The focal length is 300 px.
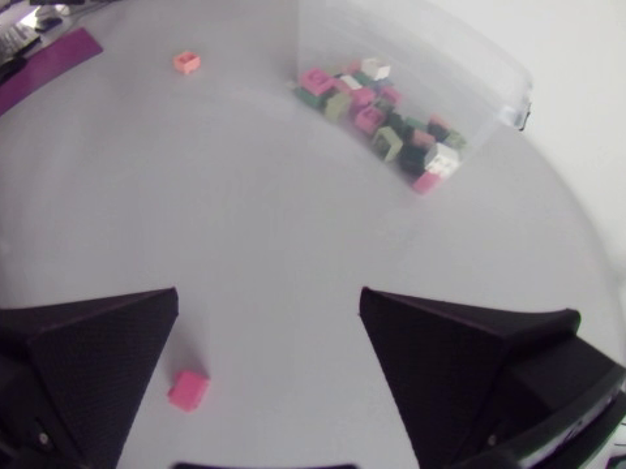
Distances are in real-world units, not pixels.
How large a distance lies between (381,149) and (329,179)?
0.081 meters

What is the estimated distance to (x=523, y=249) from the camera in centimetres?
35.8

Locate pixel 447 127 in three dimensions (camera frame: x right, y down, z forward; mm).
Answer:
(135, -102, 255)

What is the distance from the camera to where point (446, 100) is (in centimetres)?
23.3

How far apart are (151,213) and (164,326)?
23.2 centimetres

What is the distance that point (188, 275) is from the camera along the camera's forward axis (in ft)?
0.853

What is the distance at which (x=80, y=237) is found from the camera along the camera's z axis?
249 mm

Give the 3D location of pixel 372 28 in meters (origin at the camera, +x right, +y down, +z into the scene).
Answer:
(0.061, -0.186, 0.220)

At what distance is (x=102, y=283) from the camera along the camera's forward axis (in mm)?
235

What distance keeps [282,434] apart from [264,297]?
0.422 feet

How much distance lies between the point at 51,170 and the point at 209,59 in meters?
0.313

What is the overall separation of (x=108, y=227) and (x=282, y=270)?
192 mm

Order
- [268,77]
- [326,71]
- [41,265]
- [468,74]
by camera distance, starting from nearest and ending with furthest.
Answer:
1. [468,74]
2. [41,265]
3. [326,71]
4. [268,77]

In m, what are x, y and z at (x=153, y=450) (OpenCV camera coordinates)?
(-0.129, 0.193, 0.180)

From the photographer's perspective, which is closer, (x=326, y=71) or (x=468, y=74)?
(x=468, y=74)

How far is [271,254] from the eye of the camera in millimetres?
287

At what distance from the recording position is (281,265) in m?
0.283

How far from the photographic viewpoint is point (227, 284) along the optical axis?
0.868 feet

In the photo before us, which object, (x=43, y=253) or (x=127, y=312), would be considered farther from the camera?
(x=43, y=253)

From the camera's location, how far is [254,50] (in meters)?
0.448

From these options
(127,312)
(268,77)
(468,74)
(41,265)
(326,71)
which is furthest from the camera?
(268,77)

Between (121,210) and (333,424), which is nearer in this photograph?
(333,424)

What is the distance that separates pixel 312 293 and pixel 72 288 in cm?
24.5
